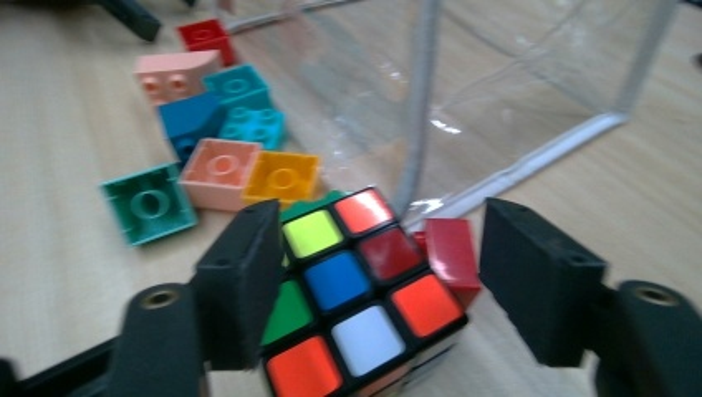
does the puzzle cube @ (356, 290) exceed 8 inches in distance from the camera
no
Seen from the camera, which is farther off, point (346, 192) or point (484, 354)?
Farther: point (346, 192)
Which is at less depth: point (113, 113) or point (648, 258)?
Point (648, 258) is nearer the lens.
